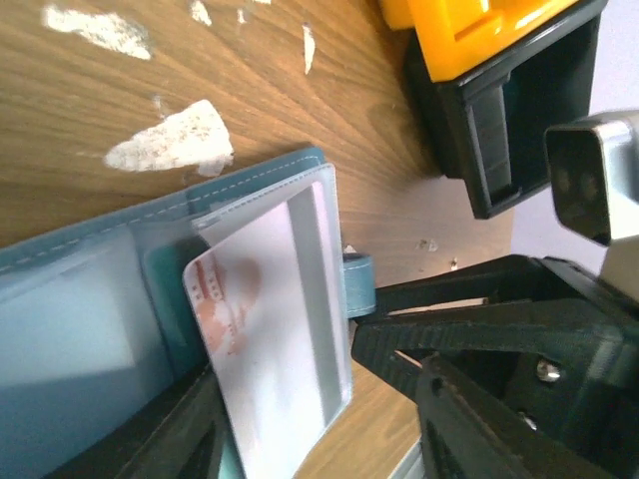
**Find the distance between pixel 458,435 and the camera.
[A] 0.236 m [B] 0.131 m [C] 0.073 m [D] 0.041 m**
C

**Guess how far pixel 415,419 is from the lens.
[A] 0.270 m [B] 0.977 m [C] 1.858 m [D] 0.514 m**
A

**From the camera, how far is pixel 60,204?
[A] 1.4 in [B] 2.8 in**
B

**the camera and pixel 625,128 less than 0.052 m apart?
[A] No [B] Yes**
A

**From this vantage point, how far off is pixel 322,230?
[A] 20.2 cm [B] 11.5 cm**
B

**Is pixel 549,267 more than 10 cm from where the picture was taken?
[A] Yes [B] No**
A

